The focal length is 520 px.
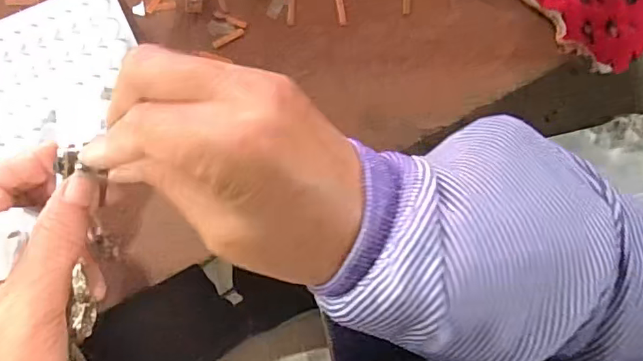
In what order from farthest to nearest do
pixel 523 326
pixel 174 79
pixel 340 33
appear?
pixel 340 33 → pixel 523 326 → pixel 174 79

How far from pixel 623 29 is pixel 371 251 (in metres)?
0.28

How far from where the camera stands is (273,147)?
0.18 m

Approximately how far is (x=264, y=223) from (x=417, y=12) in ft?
0.73

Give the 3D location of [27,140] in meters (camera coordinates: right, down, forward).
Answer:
(-0.179, -0.024, 0.288)

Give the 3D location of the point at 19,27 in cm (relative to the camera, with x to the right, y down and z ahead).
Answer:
(-19.1, -9.7, 29.4)

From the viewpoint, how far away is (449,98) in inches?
13.61

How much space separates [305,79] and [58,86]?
15.8 cm

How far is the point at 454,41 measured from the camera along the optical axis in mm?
355

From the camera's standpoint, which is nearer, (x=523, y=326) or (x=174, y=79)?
(x=174, y=79)

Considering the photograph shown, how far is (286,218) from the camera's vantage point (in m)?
0.19

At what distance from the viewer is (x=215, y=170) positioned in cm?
17.8

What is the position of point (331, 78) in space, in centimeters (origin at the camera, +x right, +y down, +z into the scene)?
(0.5, -6.7, 33.9)

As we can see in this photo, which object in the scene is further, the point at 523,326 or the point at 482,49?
the point at 482,49

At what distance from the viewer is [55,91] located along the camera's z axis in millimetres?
296

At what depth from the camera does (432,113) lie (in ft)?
1.12

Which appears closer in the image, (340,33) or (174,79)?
(174,79)

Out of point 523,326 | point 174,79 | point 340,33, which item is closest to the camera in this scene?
point 174,79

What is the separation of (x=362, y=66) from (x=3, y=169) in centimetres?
22.4

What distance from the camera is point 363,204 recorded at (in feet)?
0.68

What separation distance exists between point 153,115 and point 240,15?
166 millimetres

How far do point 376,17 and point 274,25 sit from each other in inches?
2.70

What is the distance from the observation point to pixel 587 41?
37.3 centimetres
